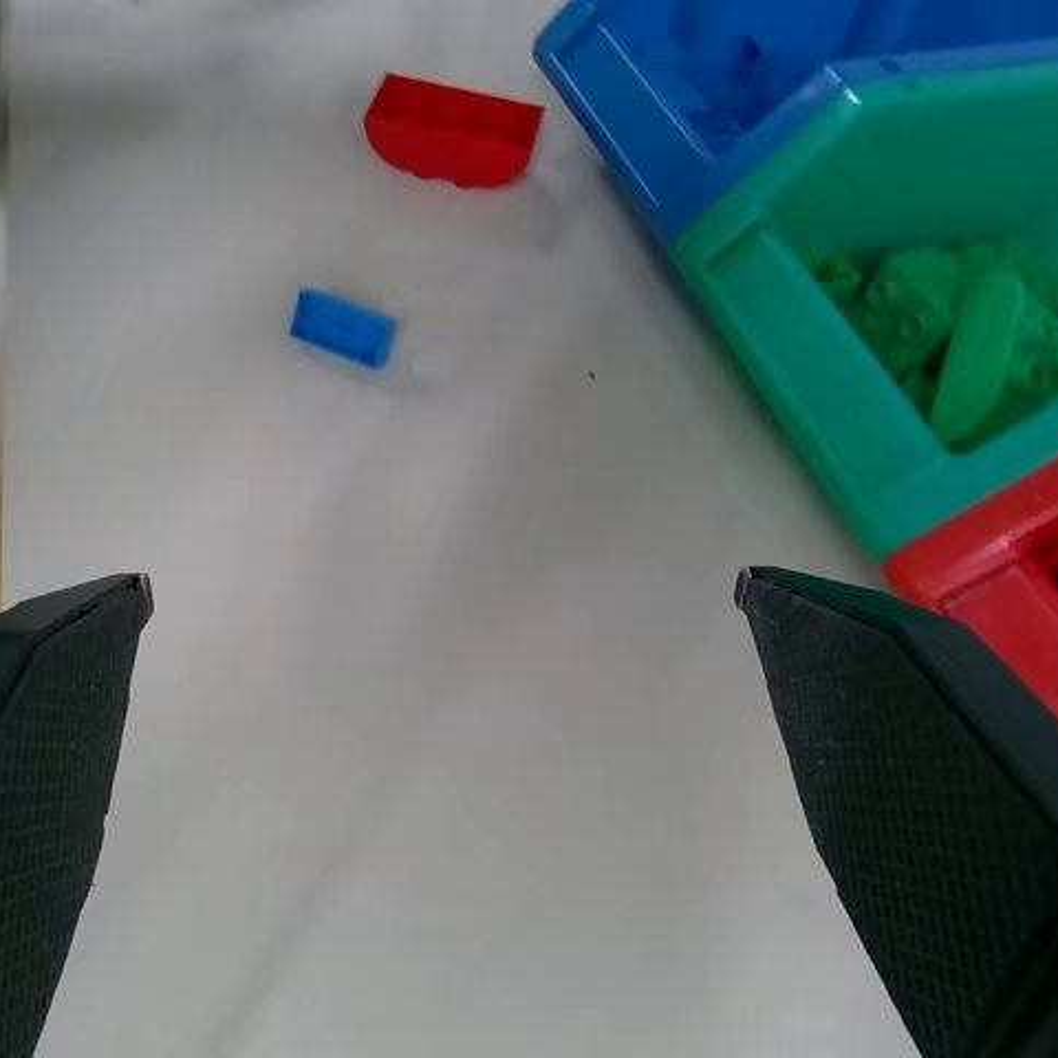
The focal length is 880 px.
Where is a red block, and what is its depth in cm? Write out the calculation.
Location: (461, 137)
Opposite edges: (366, 116), (531, 153)
Span in the image = sqrt((531 - 366)^2 + (153 - 116)^2) = 169 px
Real span ≈ 6.1 cm
Depth = focal length * real span / span in the image = 880 * 6.1 / 169 = 31.8 cm
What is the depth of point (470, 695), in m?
0.225
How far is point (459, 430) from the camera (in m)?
0.272
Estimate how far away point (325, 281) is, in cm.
30.4
